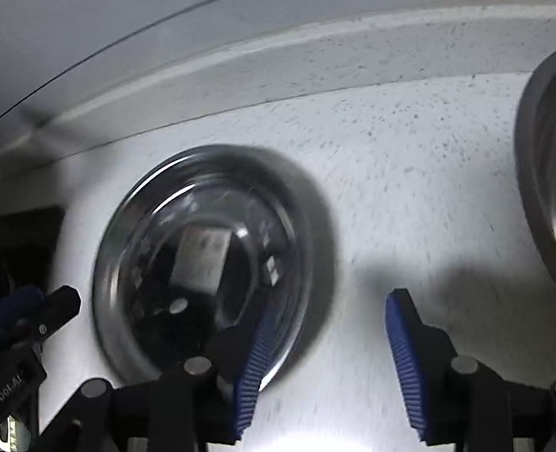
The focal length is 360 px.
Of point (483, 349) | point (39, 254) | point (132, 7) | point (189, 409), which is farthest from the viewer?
point (39, 254)

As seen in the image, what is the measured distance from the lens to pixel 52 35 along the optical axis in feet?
0.701

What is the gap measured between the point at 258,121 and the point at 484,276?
0.180 meters

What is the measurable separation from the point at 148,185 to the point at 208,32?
11.6cm

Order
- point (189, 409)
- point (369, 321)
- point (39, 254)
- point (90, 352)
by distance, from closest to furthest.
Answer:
point (189, 409)
point (369, 321)
point (90, 352)
point (39, 254)

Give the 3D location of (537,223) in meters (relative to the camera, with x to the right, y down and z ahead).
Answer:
(0.103, 0.001, 0.116)

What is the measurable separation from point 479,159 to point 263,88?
0.153 meters

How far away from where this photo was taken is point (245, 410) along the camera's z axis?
80mm

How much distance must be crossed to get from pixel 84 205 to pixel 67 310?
0.456 ft

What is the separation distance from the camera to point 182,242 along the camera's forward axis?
23.5cm

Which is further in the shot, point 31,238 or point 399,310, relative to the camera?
point 31,238

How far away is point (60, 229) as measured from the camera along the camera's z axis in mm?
305

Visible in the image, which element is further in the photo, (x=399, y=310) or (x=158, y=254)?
(x=158, y=254)

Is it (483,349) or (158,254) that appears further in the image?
(158,254)

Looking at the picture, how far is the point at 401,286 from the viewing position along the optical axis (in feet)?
0.563

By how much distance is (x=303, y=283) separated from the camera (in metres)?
0.184

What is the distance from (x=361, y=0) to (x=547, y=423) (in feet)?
0.729

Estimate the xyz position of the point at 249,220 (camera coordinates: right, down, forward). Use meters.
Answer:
(-0.017, -0.003, 0.218)

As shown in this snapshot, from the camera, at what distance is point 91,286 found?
243 millimetres

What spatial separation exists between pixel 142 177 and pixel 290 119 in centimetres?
13.2

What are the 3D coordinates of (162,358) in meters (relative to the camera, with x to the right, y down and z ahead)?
(-0.076, 0.084, 0.210)

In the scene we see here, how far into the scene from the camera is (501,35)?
165 mm

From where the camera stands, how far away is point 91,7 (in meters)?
0.193
